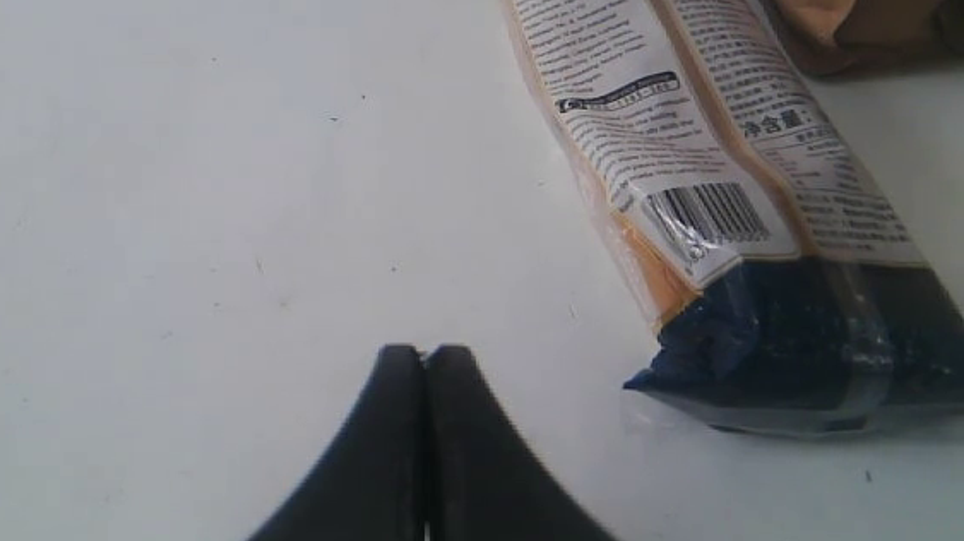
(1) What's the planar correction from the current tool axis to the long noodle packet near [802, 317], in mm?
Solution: Move 93 millimetres to the right and 32 millimetres down.
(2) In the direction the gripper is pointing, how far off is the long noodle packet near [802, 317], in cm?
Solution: 8.2 centimetres forward.
